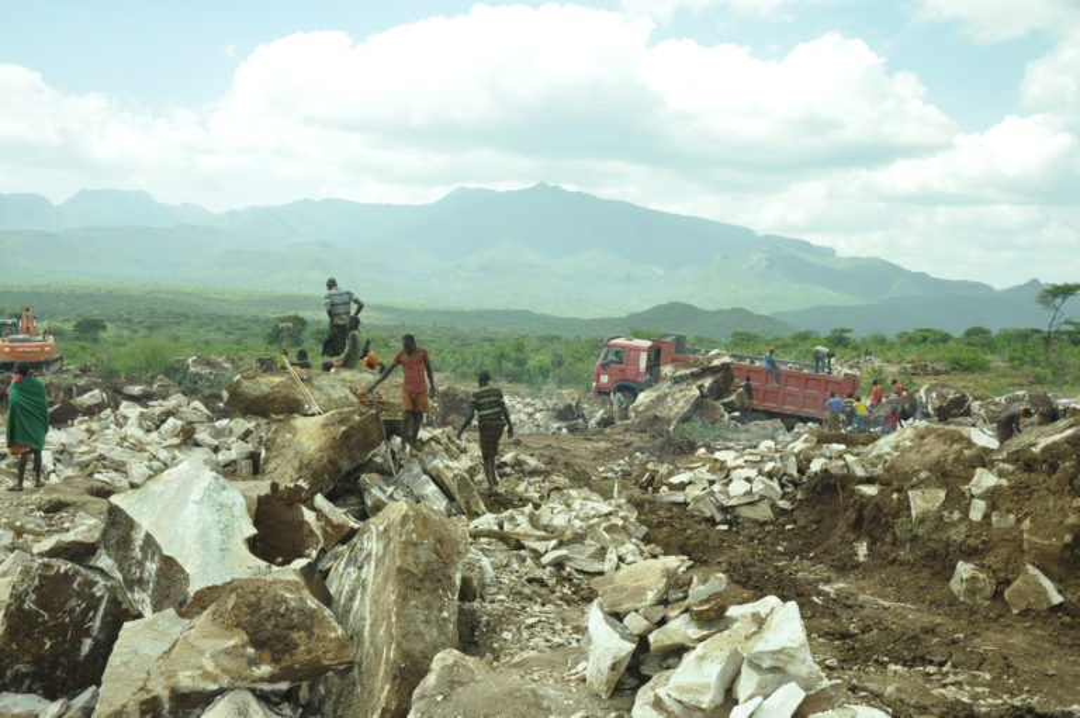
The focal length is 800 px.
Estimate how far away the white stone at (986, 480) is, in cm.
726.6
